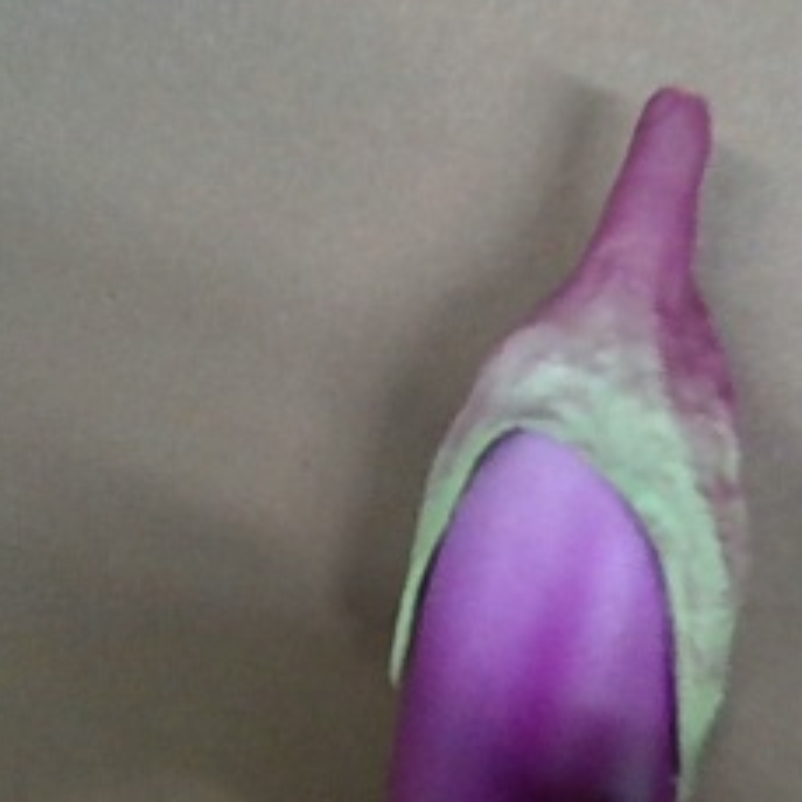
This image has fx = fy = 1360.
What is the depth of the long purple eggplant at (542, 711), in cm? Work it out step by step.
Actual size ≈ 3.4 cm
Opposite edges: (405, 685), (697, 742)
Size in pixels = sqrt((697 - 405)^2 + (742 - 685)^2) = 298 px
Depth = focal length * actual size / size in pixels = 1360 * 3.4 / 298 = 15.5 cm
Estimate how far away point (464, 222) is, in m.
0.167
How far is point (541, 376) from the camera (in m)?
0.143
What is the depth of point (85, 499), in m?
0.174
